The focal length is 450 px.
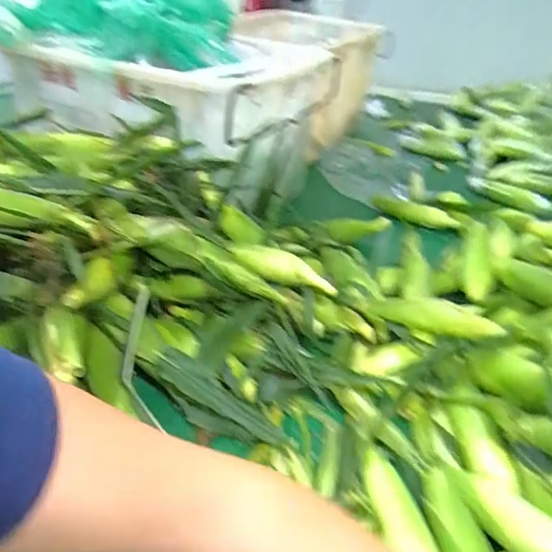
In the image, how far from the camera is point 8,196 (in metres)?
0.59

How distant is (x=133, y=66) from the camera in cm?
79.4

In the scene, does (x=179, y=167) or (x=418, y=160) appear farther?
(x=418, y=160)

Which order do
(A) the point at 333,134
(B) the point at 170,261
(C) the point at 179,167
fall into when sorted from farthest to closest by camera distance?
(A) the point at 333,134
(C) the point at 179,167
(B) the point at 170,261

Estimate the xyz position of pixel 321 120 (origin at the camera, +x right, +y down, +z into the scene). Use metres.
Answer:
(0.163, -0.552, 1.609)

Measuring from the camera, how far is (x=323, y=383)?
0.66 metres

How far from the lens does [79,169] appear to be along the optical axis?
0.68 meters

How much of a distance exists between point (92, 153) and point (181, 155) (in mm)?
154

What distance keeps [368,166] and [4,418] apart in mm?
1416

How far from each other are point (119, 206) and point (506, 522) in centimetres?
63.5

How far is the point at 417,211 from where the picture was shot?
112.4cm

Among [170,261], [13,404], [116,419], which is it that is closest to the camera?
[13,404]

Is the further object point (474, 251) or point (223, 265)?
point (474, 251)

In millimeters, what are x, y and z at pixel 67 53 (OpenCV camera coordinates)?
(-375, -400, 811)

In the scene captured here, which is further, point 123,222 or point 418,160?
point 418,160

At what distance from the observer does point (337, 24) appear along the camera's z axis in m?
1.35

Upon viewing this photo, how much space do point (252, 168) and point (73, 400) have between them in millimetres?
712

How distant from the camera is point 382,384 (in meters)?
0.65

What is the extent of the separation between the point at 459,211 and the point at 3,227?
94.8 centimetres

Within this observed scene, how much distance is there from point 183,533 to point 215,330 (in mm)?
472

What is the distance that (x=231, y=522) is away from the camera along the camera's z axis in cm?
23.3

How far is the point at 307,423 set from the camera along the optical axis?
0.65m

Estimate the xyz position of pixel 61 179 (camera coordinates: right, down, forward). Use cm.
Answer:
(-31.3, -14.0, 65.8)
